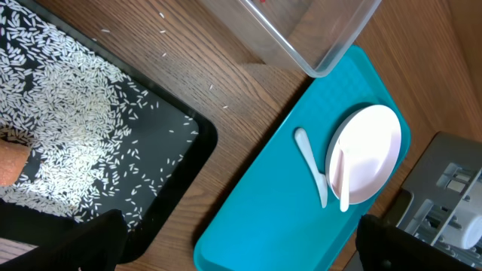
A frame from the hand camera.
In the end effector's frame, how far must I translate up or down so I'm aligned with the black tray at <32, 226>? 11.1 cm down
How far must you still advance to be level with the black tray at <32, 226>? 10.1 cm
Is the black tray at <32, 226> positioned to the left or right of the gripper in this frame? Left
